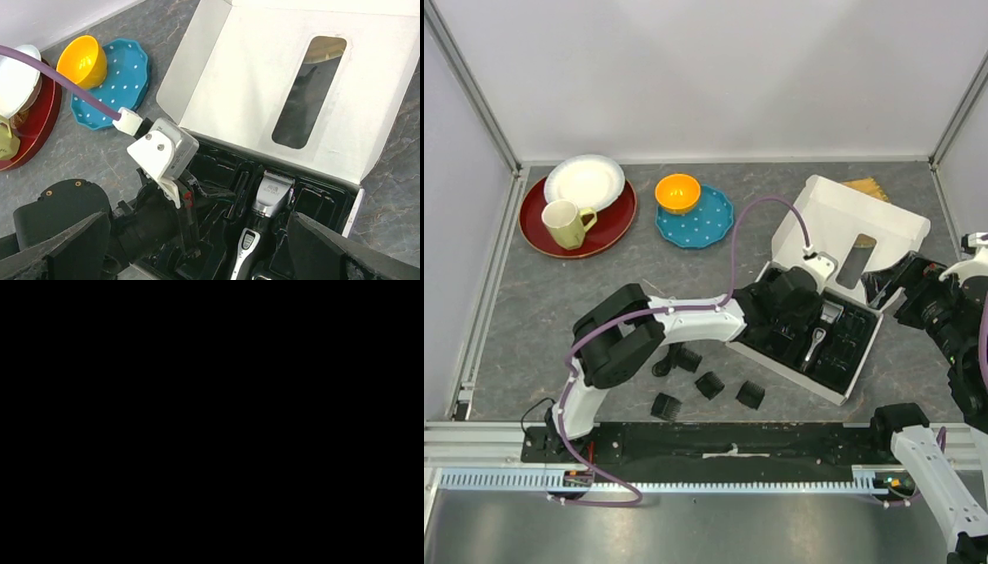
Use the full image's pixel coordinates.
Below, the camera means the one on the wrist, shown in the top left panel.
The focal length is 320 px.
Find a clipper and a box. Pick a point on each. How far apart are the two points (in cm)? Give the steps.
Clipper: pixel (256, 231), depth ≈ 39.0 cm
Box: pixel (268, 68), depth ≈ 42.7 cm
Difference in the image plane ≈ 21.3 cm
Depth difference = 42.7 − 39.0 = 3.7 cm
Straight-line distance = √(difference in the image plane² + depth difference²) = √(21.3² + 3.7²) = 21.6 cm
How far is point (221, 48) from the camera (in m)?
0.471
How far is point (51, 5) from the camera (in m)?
0.730
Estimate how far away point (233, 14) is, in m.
0.479
